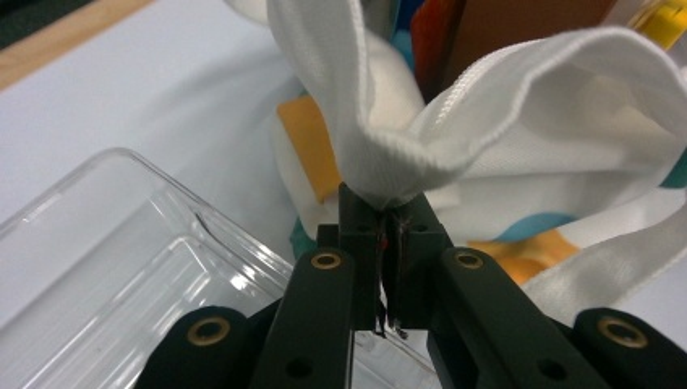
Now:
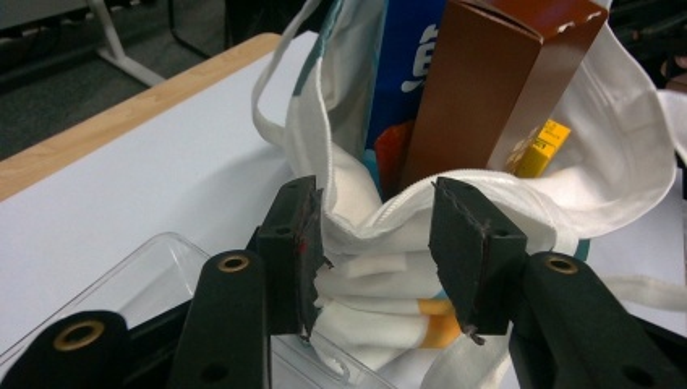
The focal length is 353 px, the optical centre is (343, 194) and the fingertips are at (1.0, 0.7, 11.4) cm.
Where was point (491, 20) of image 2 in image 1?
out of view
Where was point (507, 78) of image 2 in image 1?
out of view
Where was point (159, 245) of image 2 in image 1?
[109, 169]
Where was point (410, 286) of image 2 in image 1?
[461, 225]
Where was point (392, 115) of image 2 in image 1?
out of view
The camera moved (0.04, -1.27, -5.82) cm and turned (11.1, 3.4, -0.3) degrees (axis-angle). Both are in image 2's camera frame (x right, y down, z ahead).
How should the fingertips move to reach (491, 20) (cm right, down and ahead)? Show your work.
Same point in image 1: out of view, so can't triangulate
Depth ≈ 14.9 cm
Right of the camera = (x - centre x) · depth / focal length = (491 - 343) · 14.9 / 353 = 6.2 cm
Down from the camera = (y - centre y) · depth / focal length = (20 - 194) · 14.9 / 353 = -7.3 cm
Offset = (right, down, depth) - fingertips = (6.2, -7.3, 14.9) - (1.0, 0.7, 11.4) = (5.2, -8.0, 3.5) cm
Would the fingertips close on that exact spot? no
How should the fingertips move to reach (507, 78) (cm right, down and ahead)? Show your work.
Same point in image 1: out of view, so can't triangulate
Depth ≈ 15.7 cm
Right of the camera = (x - centre x) · depth / focal length = (507 - 343) · 15.7 / 353 = 7.3 cm
Down from the camera = (y - centre y) · depth / focal length = (78 - 194) · 15.7 / 353 = -5.2 cm
Offset = (right, down, depth) - fingertips = (7.3, -5.2, 15.7) - (1.0, 0.7, 11.4) = (6.3, -5.9, 4.3) cm
Would the fingertips close on that exact spot? no
